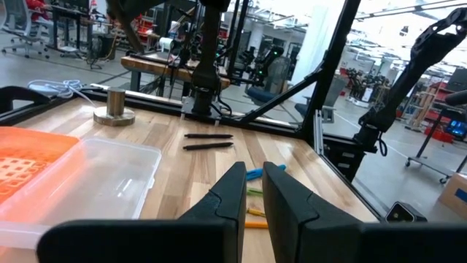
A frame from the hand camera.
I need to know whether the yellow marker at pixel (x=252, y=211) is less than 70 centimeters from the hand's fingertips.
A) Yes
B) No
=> A) Yes
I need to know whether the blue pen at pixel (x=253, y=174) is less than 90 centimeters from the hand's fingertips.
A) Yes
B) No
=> A) Yes
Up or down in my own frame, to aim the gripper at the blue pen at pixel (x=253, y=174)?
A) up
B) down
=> B) down
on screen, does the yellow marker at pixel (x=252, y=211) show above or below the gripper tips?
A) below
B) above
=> A) below
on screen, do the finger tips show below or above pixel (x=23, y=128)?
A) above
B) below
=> B) below
